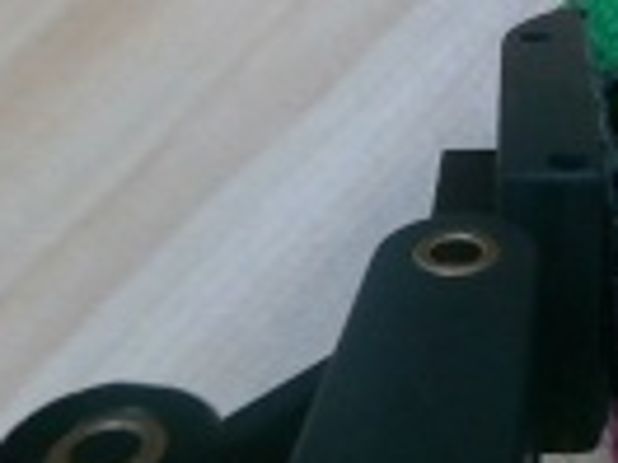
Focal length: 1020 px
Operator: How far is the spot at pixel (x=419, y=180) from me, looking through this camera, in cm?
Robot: Roughly 15.7 centimetres.
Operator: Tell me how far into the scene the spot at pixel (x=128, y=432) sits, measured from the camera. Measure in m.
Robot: Roughly 0.067 metres from the viewpoint.
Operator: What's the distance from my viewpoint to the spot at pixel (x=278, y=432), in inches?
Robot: The depth is 2.8 inches.
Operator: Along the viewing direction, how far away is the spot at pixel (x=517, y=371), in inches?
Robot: Roughly 2.5 inches.
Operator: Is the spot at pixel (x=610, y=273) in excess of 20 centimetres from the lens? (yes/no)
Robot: No.
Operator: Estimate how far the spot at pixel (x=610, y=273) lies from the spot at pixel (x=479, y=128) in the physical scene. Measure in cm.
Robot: They're about 7.7 centimetres apart.
